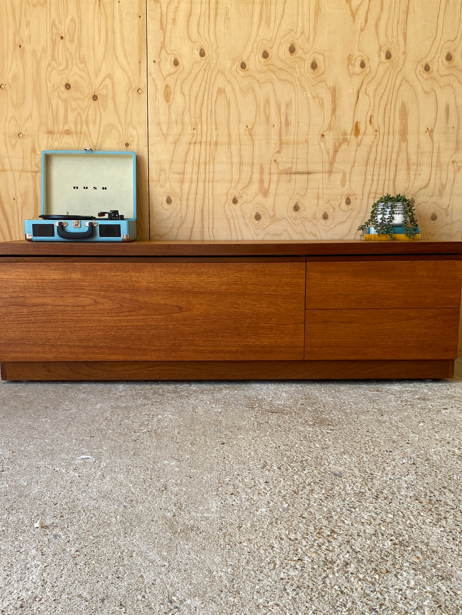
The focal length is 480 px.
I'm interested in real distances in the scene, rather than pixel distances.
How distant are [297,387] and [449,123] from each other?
1.53 metres

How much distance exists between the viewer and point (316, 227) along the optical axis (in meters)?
2.49

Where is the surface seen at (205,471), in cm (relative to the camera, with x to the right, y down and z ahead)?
(-7, 45, 132)

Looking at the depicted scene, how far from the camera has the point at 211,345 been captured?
2062 millimetres

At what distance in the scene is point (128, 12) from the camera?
2338 mm

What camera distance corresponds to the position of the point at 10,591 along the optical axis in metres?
0.87

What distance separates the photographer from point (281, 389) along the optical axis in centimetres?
205

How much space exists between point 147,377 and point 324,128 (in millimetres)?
1490

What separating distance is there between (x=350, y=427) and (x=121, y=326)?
1.01 metres

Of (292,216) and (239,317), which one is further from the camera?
(292,216)

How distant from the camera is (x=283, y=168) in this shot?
2444mm

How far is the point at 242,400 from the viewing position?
6.27 ft

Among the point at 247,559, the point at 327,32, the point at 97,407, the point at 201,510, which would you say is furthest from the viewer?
the point at 327,32

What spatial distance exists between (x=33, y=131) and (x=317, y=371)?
5.91ft

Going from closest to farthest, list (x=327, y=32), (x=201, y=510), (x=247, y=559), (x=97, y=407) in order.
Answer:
(x=247, y=559) < (x=201, y=510) < (x=97, y=407) < (x=327, y=32)

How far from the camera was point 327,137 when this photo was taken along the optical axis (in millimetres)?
2433

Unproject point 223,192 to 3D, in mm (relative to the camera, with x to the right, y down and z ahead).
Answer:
(-38, -579, 2453)

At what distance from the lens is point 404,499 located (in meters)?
1.19

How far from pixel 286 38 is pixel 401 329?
1504 millimetres

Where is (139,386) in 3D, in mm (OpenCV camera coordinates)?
(-393, 341, 2080)

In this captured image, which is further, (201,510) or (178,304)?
(178,304)

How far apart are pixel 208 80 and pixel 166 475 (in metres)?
1.90

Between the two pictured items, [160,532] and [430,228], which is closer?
[160,532]
